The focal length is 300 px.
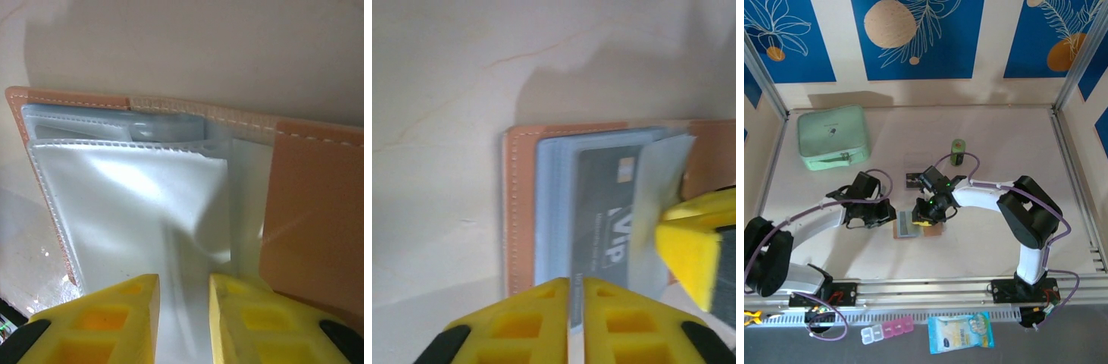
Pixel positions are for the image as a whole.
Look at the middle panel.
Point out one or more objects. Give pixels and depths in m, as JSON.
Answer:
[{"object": "dark grey credit card", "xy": [605, 205], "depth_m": 0.128}]

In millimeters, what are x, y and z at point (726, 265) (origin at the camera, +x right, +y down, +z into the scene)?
(66, 32, 109)

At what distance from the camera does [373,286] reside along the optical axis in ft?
0.338

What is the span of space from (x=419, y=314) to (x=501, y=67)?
0.314ft

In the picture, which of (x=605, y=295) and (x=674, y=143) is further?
(x=674, y=143)

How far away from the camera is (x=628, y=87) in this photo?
13.1 centimetres

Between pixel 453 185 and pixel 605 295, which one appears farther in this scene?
pixel 453 185

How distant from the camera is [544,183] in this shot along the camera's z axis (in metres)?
0.114

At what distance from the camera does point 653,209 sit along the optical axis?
14.6 centimetres

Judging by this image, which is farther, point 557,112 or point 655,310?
point 557,112

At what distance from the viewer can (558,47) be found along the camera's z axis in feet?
0.360

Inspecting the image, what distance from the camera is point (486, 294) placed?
4.99 inches

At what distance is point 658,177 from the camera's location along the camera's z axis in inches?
5.54

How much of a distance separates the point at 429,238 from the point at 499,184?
3.1 centimetres

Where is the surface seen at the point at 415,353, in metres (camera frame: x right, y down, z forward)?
(-0.054, 0.067, 0.119)

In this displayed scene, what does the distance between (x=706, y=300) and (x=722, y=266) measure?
0.055 ft

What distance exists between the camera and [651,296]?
174mm

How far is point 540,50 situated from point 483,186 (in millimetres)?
53
